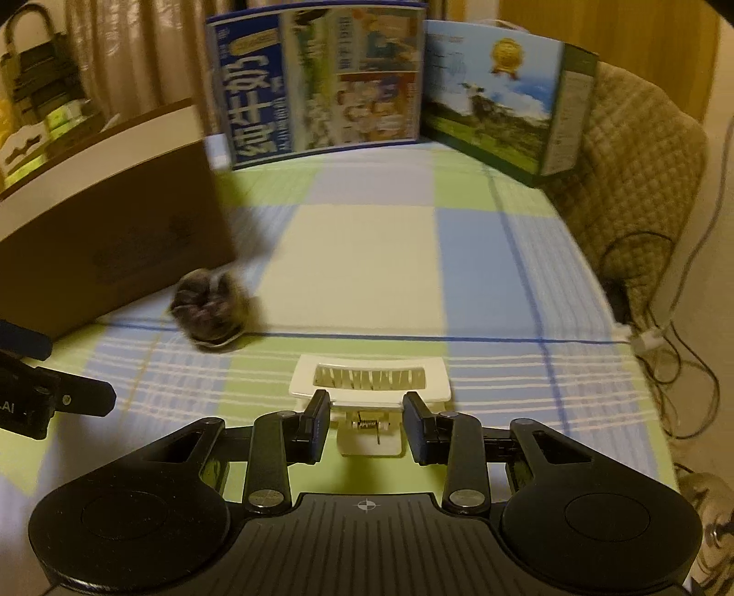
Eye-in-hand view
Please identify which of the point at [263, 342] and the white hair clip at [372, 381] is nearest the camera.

white hair clip at [372, 381]

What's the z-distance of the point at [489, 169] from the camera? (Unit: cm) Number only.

42.2

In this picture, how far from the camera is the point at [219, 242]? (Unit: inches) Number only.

10.8

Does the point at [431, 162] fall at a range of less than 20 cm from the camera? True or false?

False

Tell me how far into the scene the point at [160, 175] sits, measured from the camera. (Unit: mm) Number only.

205

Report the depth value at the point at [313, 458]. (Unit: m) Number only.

0.096

